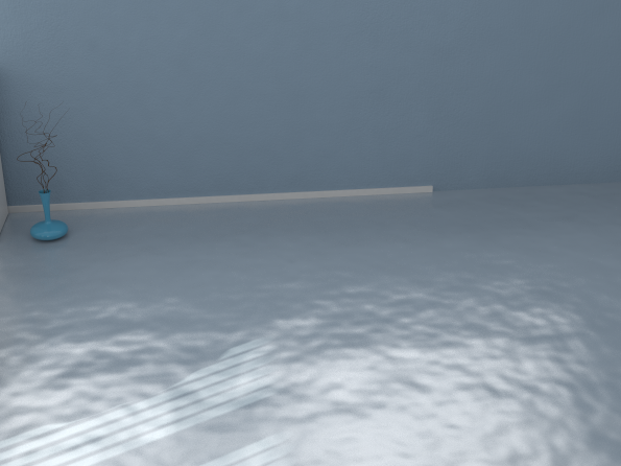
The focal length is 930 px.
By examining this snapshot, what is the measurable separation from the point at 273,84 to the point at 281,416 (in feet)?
9.73

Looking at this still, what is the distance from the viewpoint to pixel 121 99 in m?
6.77

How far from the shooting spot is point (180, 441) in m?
4.53

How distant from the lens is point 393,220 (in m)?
6.89

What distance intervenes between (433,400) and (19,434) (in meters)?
2.08

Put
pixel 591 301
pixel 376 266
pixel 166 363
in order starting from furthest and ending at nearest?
pixel 376 266 > pixel 591 301 > pixel 166 363

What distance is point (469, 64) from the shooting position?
23.0 feet

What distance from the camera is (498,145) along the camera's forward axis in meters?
7.33

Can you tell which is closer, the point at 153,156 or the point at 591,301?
the point at 591,301

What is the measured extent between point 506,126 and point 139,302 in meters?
3.27

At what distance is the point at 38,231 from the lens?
21.4 feet

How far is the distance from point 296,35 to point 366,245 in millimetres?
1627

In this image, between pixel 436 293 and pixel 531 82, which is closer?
pixel 436 293

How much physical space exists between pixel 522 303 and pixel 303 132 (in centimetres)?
225

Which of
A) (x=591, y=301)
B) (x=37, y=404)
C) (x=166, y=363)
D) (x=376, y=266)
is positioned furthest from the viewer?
(x=376, y=266)

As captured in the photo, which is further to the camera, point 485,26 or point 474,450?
point 485,26

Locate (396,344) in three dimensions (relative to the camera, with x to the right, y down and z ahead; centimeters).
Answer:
(49, 64, 533)

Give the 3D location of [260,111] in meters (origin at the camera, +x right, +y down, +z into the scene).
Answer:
(-0.38, -0.92, 6.95)

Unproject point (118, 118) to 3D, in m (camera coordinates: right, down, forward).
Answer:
(-1.41, -0.84, 6.83)

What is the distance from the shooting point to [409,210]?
707 cm

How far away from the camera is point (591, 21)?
22.9ft

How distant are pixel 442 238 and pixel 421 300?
935 millimetres

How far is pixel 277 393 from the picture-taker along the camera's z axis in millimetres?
4891
